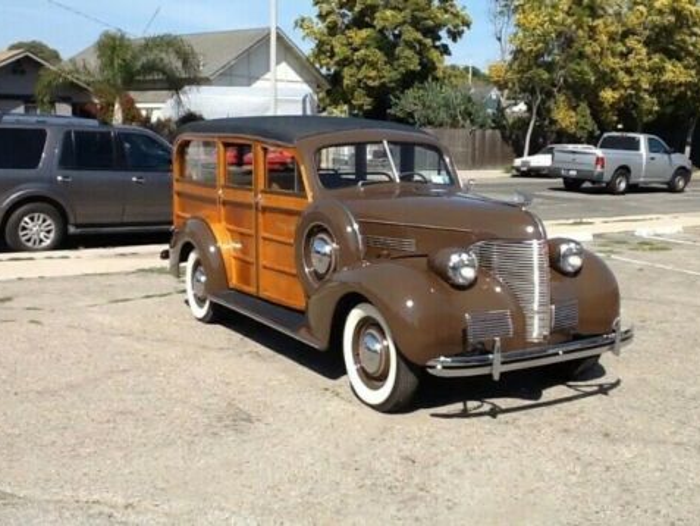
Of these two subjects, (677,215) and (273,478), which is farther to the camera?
(677,215)

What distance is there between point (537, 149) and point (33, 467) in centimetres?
3927

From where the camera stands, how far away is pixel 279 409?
576 cm

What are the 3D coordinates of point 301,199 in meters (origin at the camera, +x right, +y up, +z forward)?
(-0.34, 0.45, 6.59)

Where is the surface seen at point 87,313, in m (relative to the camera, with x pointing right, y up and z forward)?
(-2.33, -0.45, 8.36)

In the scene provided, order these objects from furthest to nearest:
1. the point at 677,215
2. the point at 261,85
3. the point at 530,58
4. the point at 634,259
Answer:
the point at 261,85 > the point at 530,58 > the point at 677,215 > the point at 634,259

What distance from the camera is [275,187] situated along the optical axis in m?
6.93

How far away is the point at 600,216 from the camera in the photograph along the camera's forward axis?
19892mm

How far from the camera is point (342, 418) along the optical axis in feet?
18.4

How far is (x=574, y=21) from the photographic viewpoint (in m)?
36.5

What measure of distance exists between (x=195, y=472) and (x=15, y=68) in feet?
120

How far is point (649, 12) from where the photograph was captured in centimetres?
3944

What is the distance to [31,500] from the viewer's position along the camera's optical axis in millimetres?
4359

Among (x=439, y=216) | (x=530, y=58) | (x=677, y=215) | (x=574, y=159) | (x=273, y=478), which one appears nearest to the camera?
(x=273, y=478)

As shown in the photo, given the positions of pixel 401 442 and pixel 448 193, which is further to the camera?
pixel 448 193

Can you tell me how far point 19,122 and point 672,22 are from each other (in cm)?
3381

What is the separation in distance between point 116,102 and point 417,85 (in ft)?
43.0

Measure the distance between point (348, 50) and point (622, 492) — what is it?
1444 inches

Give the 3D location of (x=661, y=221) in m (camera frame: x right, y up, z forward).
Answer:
(5.95, 0.80, 17.88)

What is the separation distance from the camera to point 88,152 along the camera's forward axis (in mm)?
12620

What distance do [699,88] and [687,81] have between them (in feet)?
5.56

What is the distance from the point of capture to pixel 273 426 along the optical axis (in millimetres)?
5435
